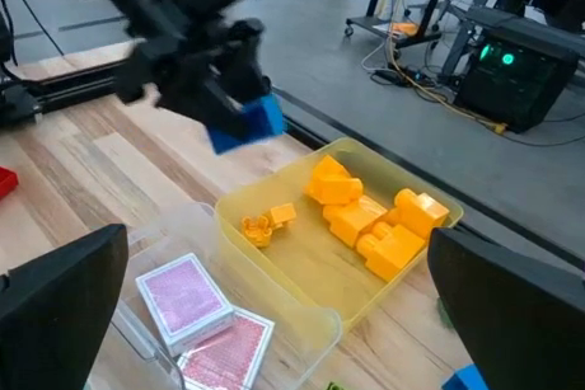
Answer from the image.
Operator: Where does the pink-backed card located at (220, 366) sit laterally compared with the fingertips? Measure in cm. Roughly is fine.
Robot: Left: 3 cm
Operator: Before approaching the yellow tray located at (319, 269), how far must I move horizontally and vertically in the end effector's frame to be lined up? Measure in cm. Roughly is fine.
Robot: Right: 8 cm, then down: 22 cm
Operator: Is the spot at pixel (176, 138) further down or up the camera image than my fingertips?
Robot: Up
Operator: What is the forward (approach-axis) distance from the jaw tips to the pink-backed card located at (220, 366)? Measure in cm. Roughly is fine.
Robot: 18 cm
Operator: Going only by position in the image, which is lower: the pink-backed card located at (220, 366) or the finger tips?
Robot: The pink-backed card located at (220, 366)
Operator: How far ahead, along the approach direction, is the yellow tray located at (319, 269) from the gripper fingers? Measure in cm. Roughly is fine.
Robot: 32 cm
